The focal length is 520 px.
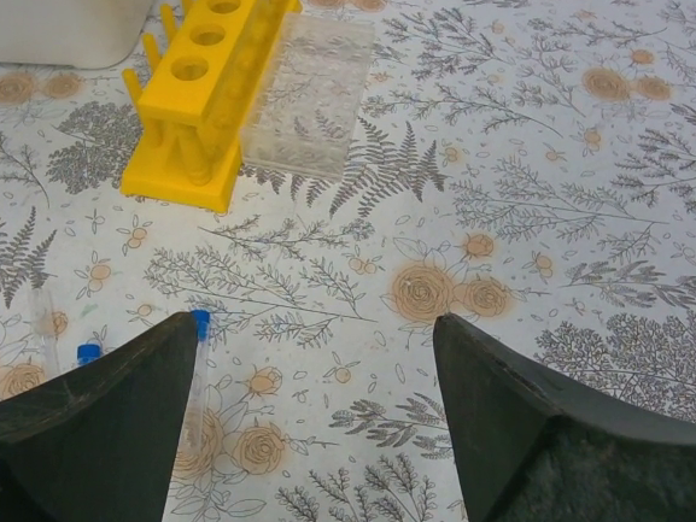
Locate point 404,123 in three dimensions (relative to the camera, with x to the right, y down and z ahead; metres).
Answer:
(0.045, -0.110, 0.419)

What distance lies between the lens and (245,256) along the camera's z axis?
352 millimetres

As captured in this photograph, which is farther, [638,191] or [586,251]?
[638,191]

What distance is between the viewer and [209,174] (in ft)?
1.163

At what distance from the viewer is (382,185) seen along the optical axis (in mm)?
389

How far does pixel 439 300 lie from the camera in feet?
1.137

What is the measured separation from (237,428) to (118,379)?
0.722 feet

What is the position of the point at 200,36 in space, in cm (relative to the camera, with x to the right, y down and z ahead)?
(-9.5, -14.5, 33.0)

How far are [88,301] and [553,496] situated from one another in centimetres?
31.8

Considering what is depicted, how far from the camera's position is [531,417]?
8.4 centimetres

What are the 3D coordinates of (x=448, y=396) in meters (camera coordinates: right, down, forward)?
(0.026, 0.035, 0.137)

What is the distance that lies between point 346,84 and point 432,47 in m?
0.100

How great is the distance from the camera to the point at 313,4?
48.5cm

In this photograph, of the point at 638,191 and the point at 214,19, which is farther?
the point at 638,191

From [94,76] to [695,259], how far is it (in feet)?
1.580

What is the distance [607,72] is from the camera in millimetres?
466

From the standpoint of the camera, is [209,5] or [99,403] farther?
[209,5]

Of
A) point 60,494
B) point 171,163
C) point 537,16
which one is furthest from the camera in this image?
point 537,16

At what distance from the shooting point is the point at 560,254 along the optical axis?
1.218 ft

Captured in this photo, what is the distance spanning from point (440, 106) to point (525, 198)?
0.344ft

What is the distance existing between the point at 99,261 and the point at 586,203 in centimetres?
35.0

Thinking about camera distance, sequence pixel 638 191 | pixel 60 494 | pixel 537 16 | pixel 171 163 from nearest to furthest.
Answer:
pixel 60 494
pixel 171 163
pixel 638 191
pixel 537 16

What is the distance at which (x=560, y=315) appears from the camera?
348 millimetres
